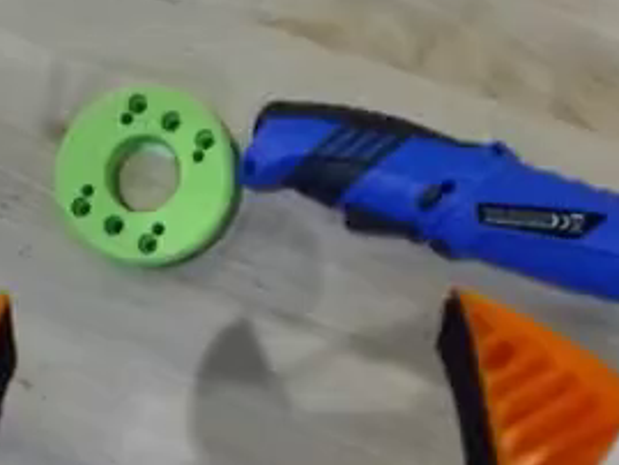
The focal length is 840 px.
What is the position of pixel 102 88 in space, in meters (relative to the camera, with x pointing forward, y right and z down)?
(0.430, -0.107, -0.075)

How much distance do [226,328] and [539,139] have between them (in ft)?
0.57

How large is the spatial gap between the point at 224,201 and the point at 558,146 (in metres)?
0.16

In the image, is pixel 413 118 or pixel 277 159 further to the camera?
pixel 413 118

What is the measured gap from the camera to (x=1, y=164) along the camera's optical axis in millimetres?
426

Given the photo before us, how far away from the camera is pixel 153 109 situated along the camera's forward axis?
40.6cm

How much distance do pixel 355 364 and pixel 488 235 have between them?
0.09 metres

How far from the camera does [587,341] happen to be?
0.41 meters

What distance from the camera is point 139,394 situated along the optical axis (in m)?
0.41

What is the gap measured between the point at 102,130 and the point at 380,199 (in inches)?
5.46

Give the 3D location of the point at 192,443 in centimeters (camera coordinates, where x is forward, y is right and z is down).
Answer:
(40.5, -5.8, 10.3)

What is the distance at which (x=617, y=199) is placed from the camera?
376 millimetres

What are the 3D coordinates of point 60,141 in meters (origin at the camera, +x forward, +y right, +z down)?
(0.426, -0.129, -0.047)

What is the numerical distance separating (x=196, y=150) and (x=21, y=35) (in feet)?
0.40

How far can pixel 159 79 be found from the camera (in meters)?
0.43

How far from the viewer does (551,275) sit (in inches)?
14.94

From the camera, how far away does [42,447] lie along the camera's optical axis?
1.336 ft

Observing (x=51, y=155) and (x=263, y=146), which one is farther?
(x=51, y=155)

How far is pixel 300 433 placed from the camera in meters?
0.40

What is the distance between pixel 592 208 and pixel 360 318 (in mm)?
114
